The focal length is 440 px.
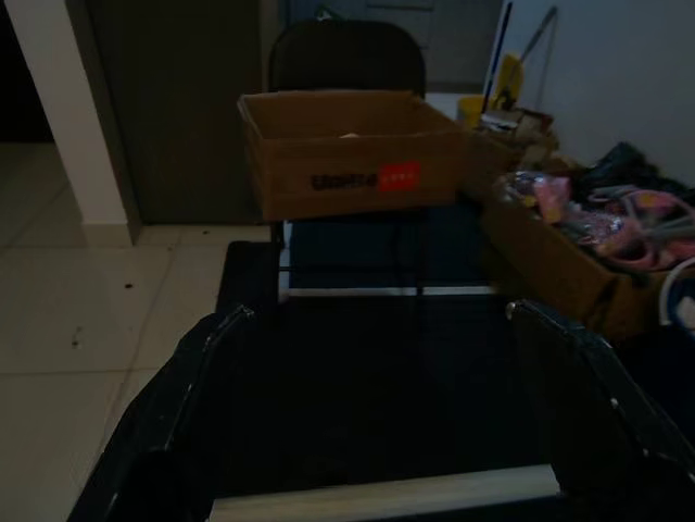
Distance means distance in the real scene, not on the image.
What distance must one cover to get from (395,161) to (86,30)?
3.073 ft

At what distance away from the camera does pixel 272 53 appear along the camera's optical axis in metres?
1.099

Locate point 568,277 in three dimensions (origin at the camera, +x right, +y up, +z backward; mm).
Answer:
(506, -47, -1035)

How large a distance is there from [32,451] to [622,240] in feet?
4.318

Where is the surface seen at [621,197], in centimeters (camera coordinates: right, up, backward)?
(66.2, 14.7, -108.5)

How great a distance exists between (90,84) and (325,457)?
1.137 meters

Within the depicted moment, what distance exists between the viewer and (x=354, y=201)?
921mm

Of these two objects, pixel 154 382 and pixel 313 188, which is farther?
pixel 313 188

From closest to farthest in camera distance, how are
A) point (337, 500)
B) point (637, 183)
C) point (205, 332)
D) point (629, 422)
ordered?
point (629, 422)
point (205, 332)
point (337, 500)
point (637, 183)

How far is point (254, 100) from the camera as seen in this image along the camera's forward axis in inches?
40.29

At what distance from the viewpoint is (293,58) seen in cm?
110.0

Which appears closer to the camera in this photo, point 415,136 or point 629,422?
point 629,422

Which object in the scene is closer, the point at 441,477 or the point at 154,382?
the point at 154,382

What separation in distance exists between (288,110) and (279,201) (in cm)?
30.9

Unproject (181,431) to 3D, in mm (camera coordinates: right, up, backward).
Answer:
(-26, -27, -68)

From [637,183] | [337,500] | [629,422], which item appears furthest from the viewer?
[637,183]

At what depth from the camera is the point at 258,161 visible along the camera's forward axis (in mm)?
853

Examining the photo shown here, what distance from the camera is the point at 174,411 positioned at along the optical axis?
0.230 ft

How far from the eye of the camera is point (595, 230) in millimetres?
1037

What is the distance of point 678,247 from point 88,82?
4.979 feet

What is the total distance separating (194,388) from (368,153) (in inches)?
32.35

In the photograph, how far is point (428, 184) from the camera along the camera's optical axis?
3.132 ft

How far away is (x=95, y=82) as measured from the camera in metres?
1.224
